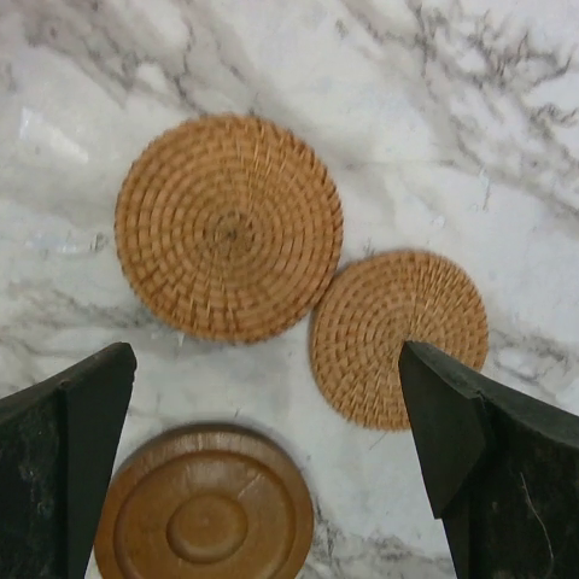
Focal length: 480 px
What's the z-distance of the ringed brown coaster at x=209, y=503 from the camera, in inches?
approx. 9.5 in
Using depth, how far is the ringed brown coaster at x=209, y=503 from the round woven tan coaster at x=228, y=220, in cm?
approx. 14.3 cm
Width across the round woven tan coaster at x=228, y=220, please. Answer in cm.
approx. 10.6 cm
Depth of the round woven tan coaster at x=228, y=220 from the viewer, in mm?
approx. 223 mm
